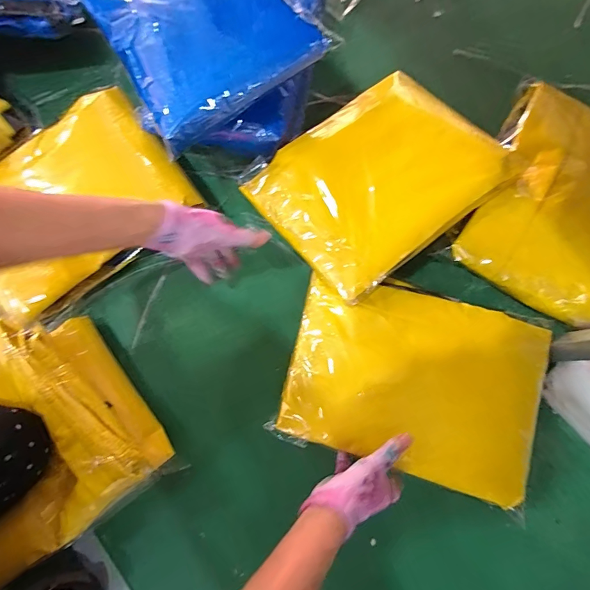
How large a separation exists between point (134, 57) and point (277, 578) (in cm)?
62.7

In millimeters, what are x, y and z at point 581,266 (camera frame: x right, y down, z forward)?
(388, -39, 506)

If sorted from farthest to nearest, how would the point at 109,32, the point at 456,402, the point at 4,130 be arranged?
1. the point at 4,130
2. the point at 109,32
3. the point at 456,402

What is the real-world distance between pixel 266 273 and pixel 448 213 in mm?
275

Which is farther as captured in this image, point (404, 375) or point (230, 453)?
point (230, 453)

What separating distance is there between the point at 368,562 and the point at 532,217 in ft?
1.689

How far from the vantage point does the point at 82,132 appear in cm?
53.8

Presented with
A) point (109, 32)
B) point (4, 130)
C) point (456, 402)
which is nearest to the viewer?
point (456, 402)

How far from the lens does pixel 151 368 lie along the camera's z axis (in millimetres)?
549

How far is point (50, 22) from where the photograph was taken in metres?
0.574

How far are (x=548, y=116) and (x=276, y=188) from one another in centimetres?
41.8

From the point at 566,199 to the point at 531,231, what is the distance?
64mm

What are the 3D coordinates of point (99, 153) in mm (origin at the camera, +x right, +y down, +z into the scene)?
(-282, -205, 541)

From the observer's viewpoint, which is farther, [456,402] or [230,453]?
[230,453]

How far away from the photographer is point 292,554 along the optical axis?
355 mm

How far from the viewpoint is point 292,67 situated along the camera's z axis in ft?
1.601

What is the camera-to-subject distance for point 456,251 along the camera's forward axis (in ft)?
1.732

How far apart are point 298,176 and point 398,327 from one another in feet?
0.818

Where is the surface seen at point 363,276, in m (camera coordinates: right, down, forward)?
(0.090, -0.025, 0.487)

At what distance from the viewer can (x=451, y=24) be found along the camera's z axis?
686 mm

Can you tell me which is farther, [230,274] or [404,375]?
[230,274]

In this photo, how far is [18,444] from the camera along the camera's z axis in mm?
418

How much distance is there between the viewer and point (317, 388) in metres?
0.488
